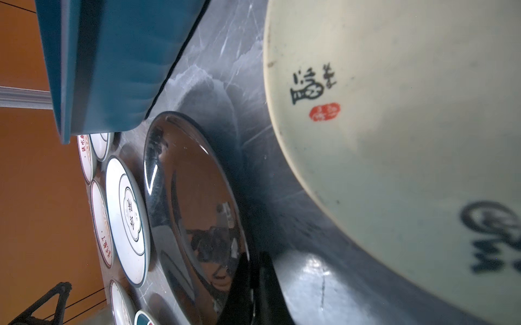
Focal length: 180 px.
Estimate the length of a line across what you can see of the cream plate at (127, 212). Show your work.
True size ≈ 17.4 cm
Opposite edges: (113, 155), (142, 282)
Size in pixels = √((142 - 113)² + (282 - 155)²) = 130 px
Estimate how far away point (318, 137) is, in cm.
8.0
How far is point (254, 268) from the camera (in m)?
0.084
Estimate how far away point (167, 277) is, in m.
0.175
